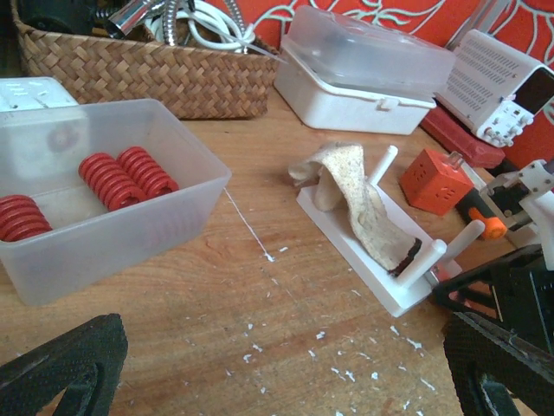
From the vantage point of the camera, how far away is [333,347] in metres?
0.26

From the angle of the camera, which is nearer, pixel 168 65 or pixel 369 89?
pixel 168 65

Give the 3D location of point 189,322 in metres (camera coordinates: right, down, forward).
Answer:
(-0.065, 0.076, 0.232)

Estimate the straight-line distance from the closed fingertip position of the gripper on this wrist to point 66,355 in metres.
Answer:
0.05

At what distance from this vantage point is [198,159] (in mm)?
263

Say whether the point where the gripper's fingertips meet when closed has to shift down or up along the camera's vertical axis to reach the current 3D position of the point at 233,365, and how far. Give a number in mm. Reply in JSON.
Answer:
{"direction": "down", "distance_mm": 67}

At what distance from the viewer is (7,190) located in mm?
238

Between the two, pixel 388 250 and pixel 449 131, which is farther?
pixel 449 131

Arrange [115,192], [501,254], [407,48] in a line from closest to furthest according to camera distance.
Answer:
[115,192] < [501,254] < [407,48]

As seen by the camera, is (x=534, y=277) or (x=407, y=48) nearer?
(x=534, y=277)

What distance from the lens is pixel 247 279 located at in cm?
27.5

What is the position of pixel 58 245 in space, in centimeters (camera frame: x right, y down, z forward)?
(-11.7, 1.7, 17.3)

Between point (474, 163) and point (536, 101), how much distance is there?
5.57 inches

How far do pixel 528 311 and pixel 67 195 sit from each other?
1.156 feet

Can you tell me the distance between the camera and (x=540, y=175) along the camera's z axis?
0.771 ft

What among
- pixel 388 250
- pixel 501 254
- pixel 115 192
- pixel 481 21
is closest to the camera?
pixel 115 192

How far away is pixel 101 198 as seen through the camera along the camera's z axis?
25.6cm

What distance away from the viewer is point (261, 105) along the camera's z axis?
435 millimetres

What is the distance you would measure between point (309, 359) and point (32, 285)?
181mm

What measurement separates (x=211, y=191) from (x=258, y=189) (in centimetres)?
12.5

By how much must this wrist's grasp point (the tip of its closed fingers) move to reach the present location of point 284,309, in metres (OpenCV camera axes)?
(0.000, 0.043, 0.171)

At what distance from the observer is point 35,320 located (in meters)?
0.20

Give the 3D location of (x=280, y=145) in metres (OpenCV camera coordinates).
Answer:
(-0.003, -0.088, 0.446)

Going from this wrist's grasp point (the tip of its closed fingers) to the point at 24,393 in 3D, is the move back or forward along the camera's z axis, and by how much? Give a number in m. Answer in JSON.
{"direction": "back", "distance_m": 0.034}

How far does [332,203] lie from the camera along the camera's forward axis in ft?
1.11

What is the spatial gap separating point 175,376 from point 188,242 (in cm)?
10.7

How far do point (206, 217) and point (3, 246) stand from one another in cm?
13.5
